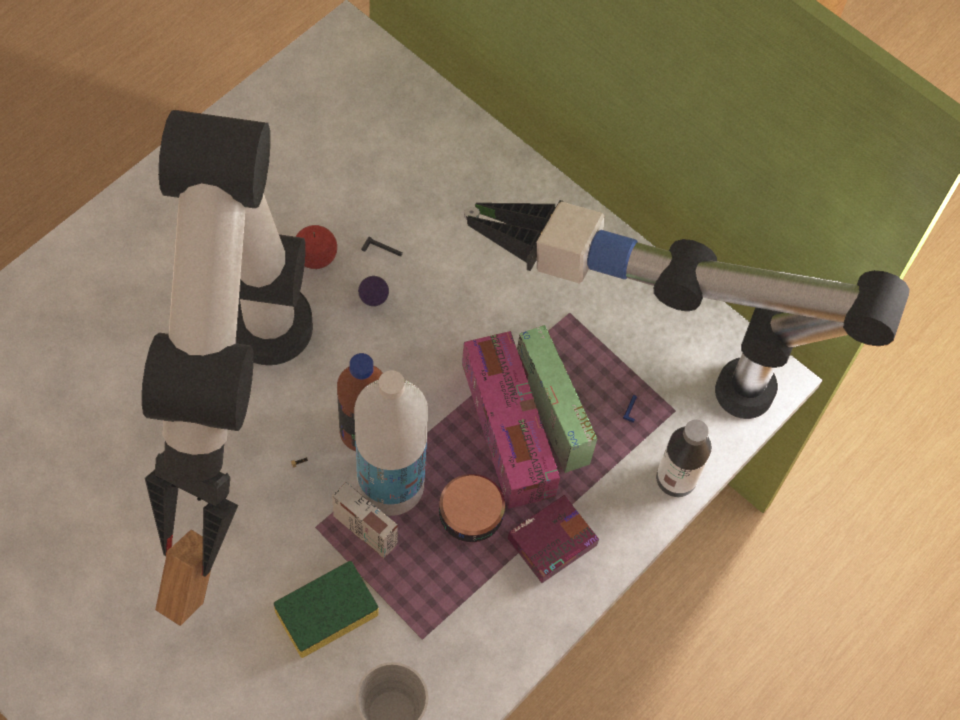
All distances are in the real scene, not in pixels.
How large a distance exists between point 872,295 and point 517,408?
48.7cm

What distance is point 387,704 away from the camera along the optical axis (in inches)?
78.72

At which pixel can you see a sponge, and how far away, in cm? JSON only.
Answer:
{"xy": [326, 609], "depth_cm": 201.8}

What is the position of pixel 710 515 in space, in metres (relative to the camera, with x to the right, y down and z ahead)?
(0.399, 0.269, 2.791)

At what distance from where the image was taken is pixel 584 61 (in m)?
2.244

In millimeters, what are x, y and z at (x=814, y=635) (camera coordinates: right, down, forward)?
(560, 462, 2704)

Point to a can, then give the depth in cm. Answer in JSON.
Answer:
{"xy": [471, 508], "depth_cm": 208.6}

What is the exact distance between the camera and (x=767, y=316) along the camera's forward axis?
2.040 meters

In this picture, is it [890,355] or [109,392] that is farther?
[890,355]

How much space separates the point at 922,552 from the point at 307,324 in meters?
1.217

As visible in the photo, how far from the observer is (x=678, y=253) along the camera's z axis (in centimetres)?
201.1

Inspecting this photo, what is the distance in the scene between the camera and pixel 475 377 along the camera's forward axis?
7.005ft

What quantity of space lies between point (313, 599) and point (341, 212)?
0.591 m

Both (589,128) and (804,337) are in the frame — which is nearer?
(804,337)

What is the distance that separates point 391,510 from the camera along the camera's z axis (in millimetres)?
2097

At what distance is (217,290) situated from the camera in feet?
5.388

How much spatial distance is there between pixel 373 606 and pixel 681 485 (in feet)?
1.416

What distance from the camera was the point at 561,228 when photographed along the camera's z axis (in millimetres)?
2047

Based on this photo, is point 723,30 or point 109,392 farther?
point 109,392
